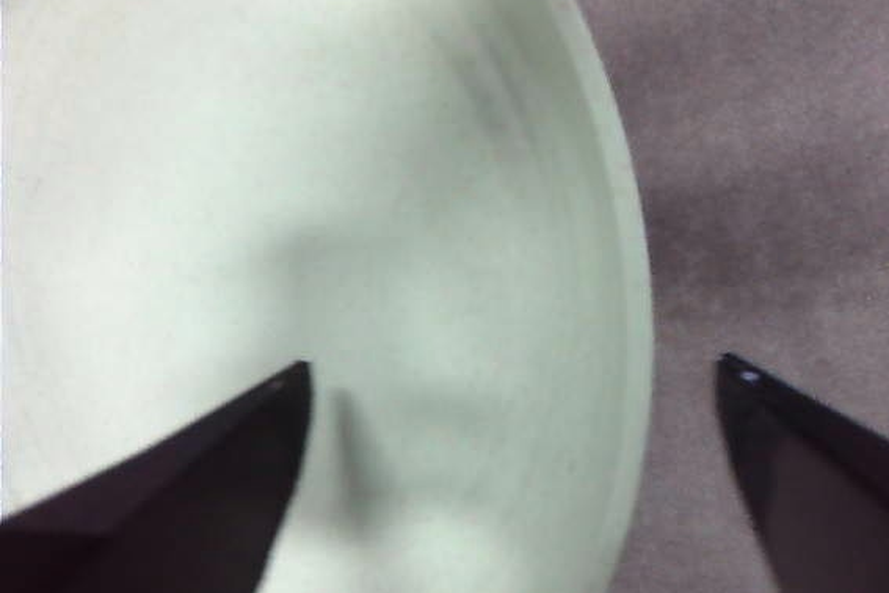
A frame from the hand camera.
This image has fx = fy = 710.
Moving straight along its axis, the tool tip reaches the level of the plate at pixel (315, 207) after 0.022 m.
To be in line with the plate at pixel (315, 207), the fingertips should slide 0.040 m left.
